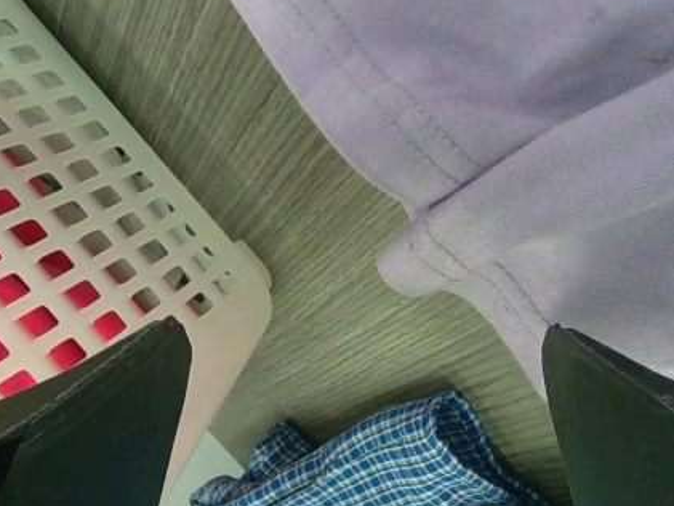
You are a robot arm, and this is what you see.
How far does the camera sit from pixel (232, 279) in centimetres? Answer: 20.6
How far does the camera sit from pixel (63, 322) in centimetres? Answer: 16.1
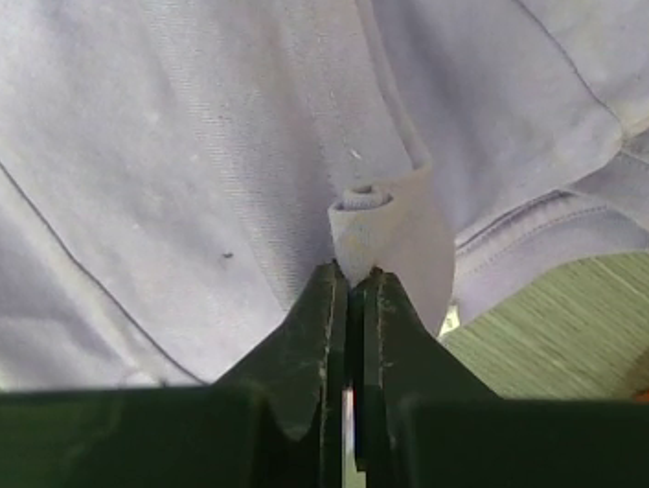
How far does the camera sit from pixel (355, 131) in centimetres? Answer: 17.2
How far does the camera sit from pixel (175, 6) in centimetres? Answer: 18.5
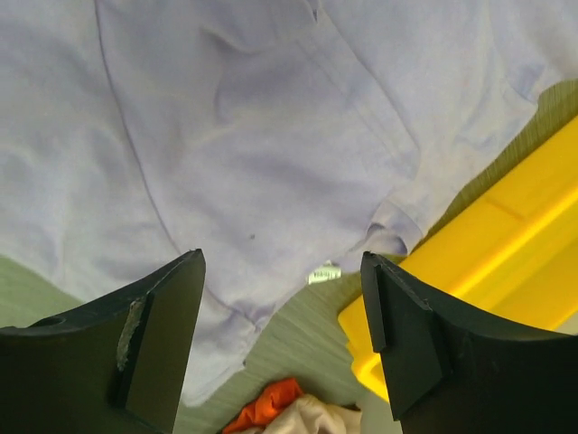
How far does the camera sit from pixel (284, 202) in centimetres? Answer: 23.7
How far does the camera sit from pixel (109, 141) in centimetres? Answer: 17.2
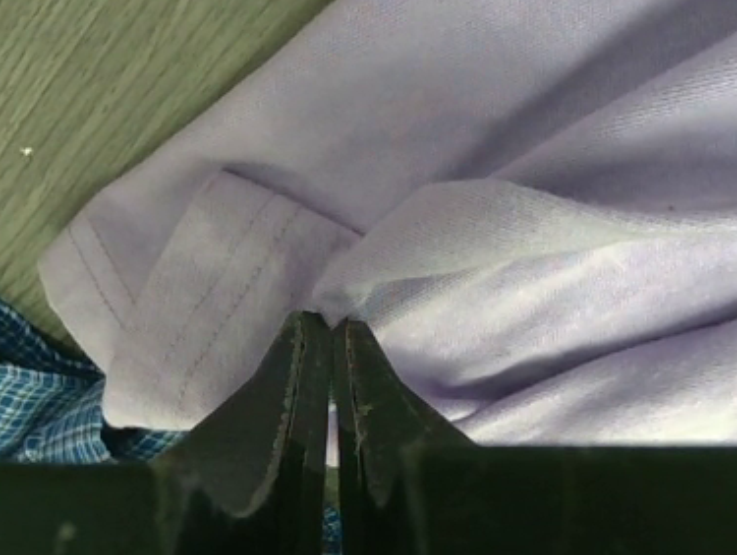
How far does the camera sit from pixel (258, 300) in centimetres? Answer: 17.1
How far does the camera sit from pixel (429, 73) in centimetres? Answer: 14.5
